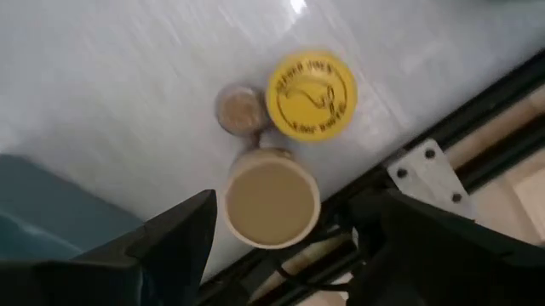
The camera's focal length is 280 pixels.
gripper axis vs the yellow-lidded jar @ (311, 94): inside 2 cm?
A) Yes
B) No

B

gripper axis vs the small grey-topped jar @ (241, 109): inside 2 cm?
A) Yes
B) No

B

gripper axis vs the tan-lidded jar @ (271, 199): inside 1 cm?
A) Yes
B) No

B

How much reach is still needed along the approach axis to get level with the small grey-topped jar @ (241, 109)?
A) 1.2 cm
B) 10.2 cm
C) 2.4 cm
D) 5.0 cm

B

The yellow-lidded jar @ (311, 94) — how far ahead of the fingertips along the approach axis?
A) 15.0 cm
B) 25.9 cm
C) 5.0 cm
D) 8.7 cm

C

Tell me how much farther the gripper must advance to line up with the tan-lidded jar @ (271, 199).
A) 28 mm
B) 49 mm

B

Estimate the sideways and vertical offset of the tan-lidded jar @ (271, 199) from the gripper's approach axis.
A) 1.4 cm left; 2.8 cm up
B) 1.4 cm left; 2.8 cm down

B

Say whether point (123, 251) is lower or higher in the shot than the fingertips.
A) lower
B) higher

A

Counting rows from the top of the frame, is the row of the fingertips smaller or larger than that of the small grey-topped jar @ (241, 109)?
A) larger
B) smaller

A

